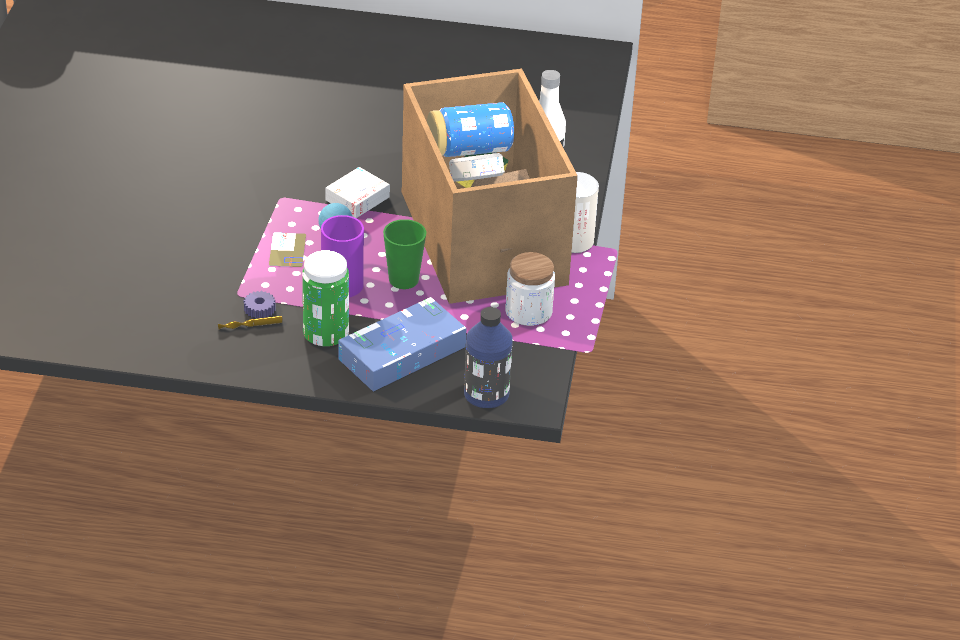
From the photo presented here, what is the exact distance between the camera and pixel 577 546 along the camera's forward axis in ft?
13.62

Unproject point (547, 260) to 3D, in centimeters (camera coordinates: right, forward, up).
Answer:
(10.5, 362.9, 9.3)

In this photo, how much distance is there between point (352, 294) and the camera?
12.119 ft

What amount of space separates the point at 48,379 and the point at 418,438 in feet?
2.37

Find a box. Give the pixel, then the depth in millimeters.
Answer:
(358, 191), 3861 millimeters

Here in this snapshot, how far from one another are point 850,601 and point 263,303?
1195 millimetres

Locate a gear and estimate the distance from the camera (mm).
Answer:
[259, 304], 3648 mm

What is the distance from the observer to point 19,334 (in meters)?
3.60

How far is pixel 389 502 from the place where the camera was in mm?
4219

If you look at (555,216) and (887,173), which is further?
(887,173)

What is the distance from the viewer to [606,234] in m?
4.58

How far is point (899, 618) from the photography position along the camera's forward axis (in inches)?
159.38

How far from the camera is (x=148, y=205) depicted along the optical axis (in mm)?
3858

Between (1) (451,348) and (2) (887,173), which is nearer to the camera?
(1) (451,348)

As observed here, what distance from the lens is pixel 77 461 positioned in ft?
14.01

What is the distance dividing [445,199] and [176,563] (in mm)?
915

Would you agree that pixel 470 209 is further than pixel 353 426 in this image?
No

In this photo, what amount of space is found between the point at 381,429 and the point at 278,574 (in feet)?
1.36

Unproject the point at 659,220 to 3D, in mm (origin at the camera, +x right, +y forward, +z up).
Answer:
(377, 4885, 209)
